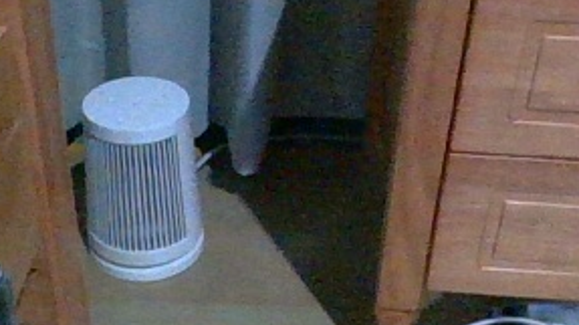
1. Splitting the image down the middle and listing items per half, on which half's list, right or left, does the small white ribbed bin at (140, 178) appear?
Left
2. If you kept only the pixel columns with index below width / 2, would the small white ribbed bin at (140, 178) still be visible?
Yes
